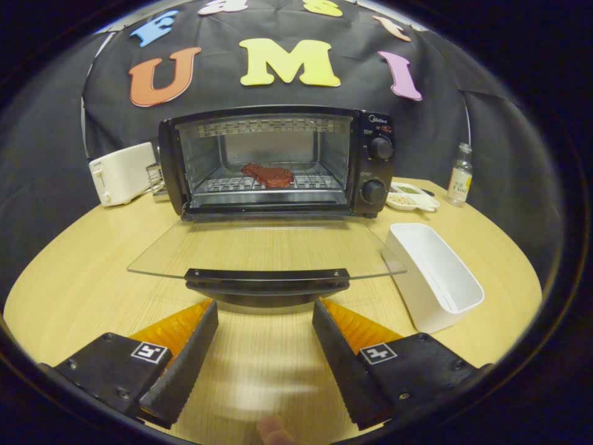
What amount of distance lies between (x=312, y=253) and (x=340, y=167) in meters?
0.17

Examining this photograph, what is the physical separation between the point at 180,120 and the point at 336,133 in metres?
0.25

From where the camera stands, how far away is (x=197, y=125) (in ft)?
0.75

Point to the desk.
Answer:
(71, 291)

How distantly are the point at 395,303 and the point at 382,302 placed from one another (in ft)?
0.05

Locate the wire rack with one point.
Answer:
(315, 182)

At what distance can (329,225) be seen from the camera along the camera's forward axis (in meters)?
0.31

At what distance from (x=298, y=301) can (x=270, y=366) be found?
6.8 centimetres

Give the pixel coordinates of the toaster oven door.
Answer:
(264, 250)

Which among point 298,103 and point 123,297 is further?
point 298,103

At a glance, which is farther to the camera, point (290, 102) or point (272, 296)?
point (290, 102)

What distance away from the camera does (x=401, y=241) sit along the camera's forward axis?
0.625ft

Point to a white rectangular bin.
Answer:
(437, 278)

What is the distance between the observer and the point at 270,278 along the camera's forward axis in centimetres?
13.9

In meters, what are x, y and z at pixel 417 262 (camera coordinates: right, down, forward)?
(0.114, 0.041, 0.157)

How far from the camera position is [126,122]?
44.3cm

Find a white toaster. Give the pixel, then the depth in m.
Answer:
(122, 173), 0.342 m

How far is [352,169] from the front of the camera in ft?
0.89

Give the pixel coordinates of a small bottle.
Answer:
[459,175]

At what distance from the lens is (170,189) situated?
248 millimetres

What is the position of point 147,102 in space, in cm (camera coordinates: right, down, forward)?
(-52.1, -52.2, 43.3)

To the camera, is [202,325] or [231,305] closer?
[202,325]

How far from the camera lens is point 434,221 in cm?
32.8
